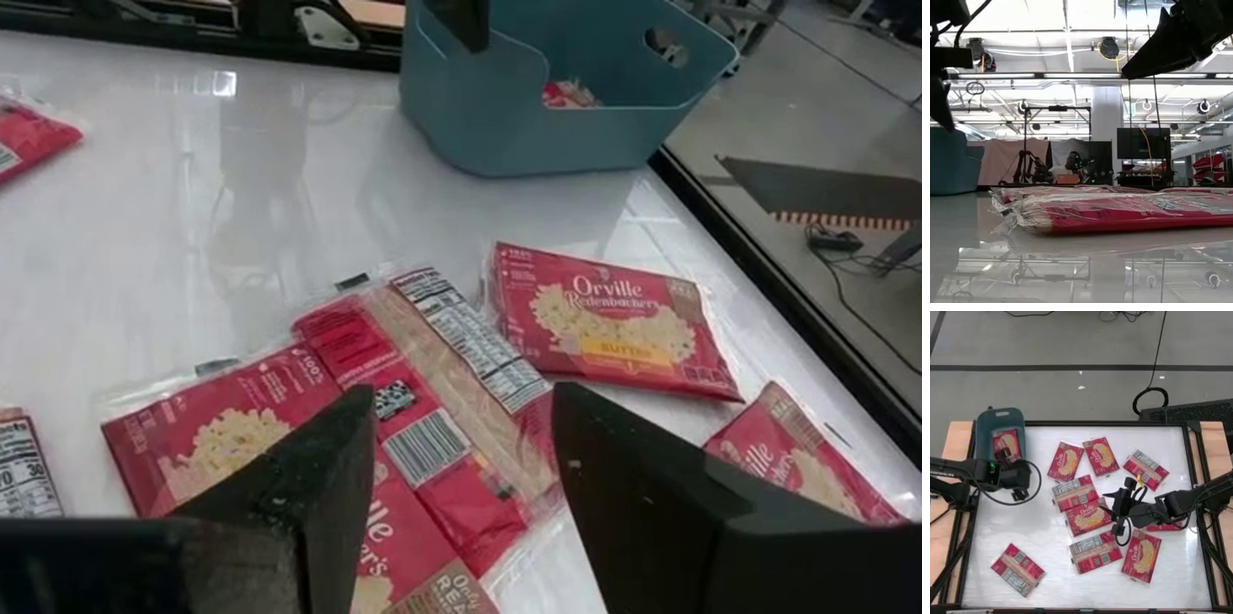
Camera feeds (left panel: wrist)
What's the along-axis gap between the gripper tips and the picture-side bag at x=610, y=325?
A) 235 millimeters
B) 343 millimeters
A
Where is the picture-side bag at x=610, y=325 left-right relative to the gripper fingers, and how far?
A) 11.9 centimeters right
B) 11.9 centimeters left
A
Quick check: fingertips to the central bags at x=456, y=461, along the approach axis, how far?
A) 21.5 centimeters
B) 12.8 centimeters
B
